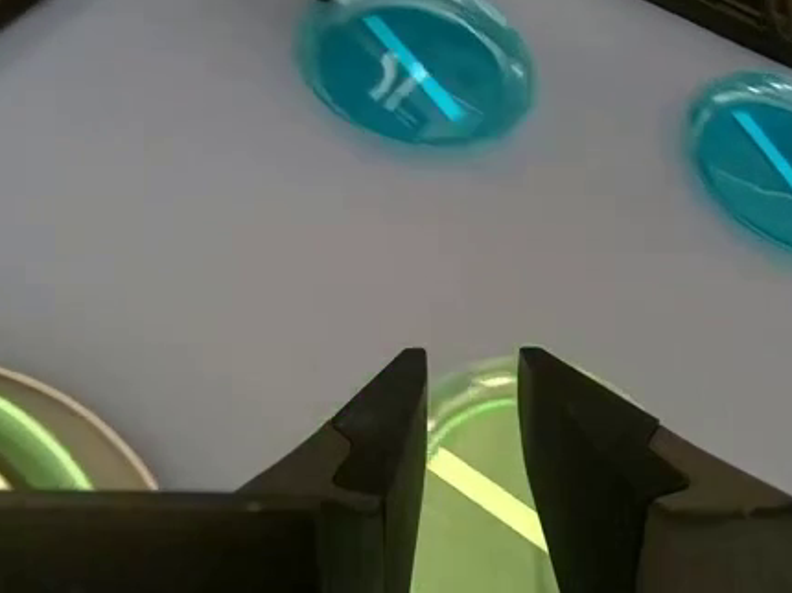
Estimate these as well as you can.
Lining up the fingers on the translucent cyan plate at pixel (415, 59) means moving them 1.1 cm to the left and 5.0 cm up.
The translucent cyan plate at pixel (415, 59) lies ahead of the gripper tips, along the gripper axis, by 32.6 cm.
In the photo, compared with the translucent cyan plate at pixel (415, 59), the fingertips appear lower.
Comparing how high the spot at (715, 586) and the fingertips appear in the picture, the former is lower.
